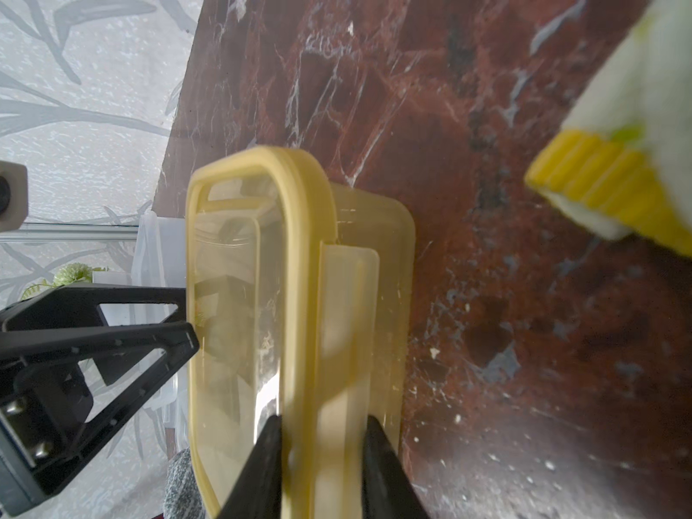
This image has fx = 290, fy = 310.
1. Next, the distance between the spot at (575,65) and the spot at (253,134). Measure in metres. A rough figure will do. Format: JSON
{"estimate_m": 0.22}
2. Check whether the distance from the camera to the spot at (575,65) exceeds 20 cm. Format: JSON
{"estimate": false}
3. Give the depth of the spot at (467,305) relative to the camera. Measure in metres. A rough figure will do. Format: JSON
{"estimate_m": 0.12}
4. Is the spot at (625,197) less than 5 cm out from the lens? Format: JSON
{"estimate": false}
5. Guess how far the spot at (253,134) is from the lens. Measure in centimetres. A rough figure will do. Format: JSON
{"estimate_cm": 25}
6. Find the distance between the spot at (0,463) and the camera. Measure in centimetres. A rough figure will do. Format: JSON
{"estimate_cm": 10}
